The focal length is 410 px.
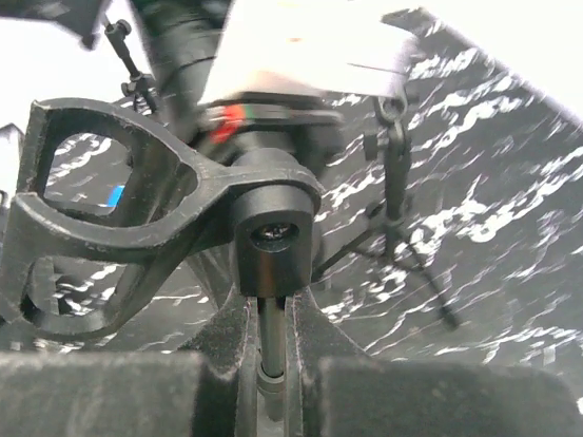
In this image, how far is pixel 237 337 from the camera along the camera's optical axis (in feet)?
0.285

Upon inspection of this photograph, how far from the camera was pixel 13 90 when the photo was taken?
694mm

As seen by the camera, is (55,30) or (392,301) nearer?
(392,301)

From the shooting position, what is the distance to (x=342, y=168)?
558 mm

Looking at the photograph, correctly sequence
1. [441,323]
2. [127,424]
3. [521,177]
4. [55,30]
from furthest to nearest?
[55,30], [521,177], [441,323], [127,424]

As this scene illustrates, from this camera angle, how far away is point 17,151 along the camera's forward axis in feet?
2.311

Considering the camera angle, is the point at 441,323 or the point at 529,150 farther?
the point at 529,150

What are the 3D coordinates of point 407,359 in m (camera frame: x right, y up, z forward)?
(0.114, -0.139, 0.407)

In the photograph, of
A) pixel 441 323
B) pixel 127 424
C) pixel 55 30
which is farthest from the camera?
pixel 55 30

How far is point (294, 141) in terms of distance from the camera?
0.182 m

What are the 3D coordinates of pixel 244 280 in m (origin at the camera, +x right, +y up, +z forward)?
(-0.012, -0.016, 0.107)

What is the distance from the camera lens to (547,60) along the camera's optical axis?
0.552m

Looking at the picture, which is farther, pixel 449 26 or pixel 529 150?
pixel 449 26

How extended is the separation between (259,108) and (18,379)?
14.8cm

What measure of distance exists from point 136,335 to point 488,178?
461 millimetres

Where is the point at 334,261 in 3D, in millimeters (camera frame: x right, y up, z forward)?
(46, -46, 443)

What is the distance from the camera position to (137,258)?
8.7 cm

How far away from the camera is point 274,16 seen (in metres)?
0.148

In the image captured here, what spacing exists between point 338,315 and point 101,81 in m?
0.612

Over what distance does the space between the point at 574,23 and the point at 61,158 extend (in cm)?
74.3

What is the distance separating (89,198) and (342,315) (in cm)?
41.1

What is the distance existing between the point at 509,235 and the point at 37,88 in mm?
770

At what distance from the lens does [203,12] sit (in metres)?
0.212
